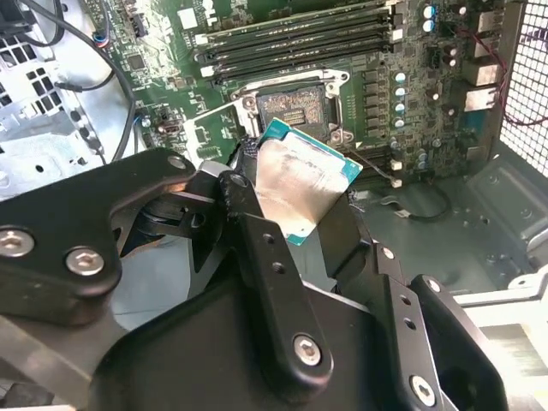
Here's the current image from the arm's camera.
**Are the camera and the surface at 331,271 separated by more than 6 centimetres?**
Yep.

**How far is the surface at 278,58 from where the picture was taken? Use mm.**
It's 277 millimetres away.

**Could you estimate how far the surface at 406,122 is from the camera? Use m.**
Roughly 0.307 metres.

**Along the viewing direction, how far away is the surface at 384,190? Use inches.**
The surface at 384,190 sits about 13.6 inches away.

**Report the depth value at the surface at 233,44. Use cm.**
I'd estimate 26.9 centimetres.

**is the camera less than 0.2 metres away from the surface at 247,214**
Yep.

